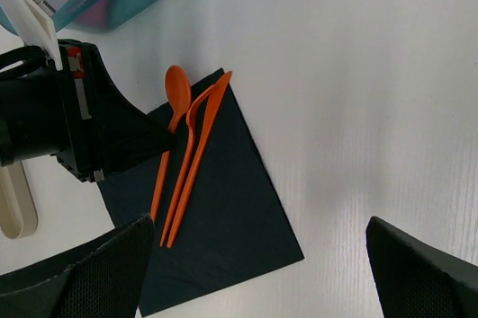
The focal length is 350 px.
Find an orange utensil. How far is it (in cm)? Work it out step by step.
Position in the image: (214, 101)
Endpoints: (168, 237), (224, 74)
Span in pixels = sqrt((224 - 168)^2 + (237 - 74)^2) = 172 px
Physical span ≈ 17.7 cm
Depth = focal length * physical span / span in pixels = 350 * 17.7 / 172 = 36.0 cm
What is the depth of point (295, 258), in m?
0.321
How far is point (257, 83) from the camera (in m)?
0.327
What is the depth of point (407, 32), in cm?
27.7
